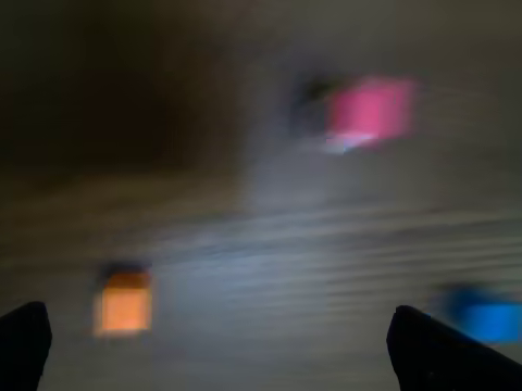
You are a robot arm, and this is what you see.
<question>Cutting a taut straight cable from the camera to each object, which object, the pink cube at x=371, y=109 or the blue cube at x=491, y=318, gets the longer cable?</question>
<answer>the blue cube</answer>
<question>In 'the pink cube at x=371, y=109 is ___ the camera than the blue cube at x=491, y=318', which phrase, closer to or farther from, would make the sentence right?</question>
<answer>closer to</answer>
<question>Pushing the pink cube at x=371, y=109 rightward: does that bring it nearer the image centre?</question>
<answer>no</answer>
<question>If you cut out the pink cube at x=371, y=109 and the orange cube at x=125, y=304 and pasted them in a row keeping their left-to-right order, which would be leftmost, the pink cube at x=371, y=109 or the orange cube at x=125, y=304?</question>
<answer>the orange cube</answer>
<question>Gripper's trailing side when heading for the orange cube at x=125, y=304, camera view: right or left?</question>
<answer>right</answer>
